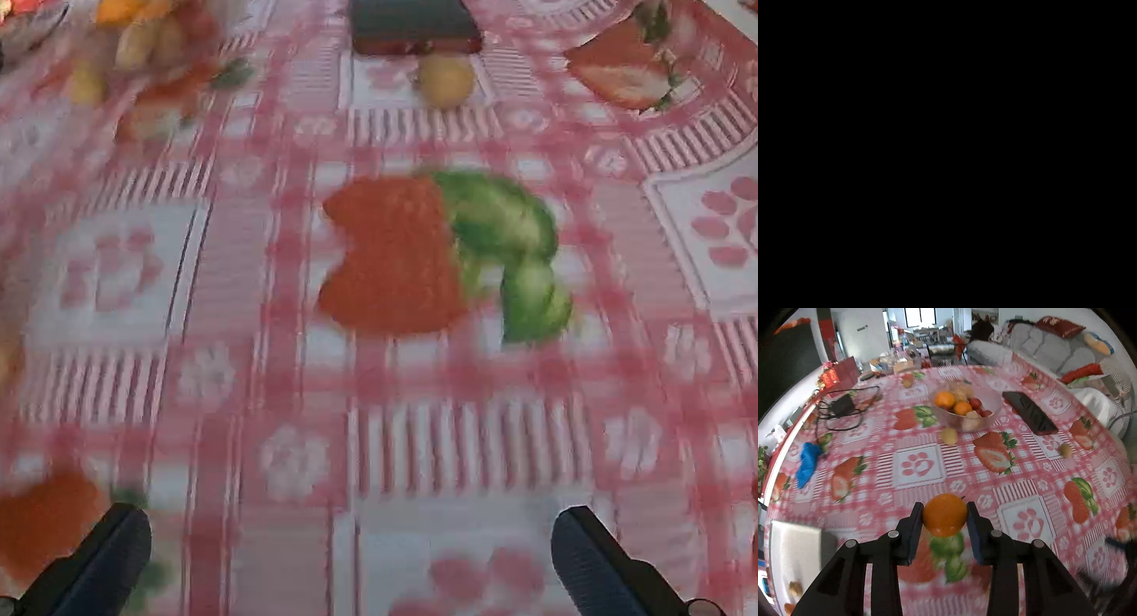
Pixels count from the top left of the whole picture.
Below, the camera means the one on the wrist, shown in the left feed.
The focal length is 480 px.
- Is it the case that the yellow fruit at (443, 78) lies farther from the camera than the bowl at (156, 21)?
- No.
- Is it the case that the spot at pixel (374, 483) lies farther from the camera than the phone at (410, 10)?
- No.
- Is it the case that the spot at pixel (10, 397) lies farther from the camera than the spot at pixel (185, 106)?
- No.
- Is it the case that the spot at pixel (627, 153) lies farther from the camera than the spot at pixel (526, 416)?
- Yes.
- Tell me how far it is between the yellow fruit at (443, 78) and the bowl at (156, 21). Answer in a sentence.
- As the crow flies, the yellow fruit at (443, 78) to the bowl at (156, 21) is 7.1 in.
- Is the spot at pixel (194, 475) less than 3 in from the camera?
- No.
